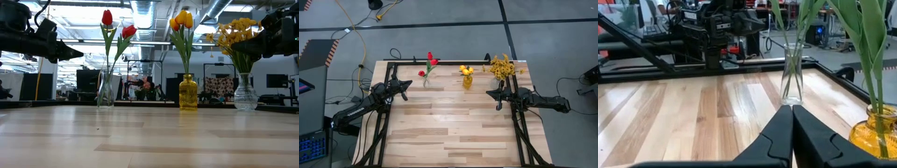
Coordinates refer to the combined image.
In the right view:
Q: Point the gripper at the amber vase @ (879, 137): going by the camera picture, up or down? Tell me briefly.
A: Shift down, then it points at the amber vase @ (879, 137).
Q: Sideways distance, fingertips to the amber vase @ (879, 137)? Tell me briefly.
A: 10.7 cm to the right, approximately.
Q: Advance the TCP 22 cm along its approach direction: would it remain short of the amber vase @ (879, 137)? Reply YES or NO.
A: NO.
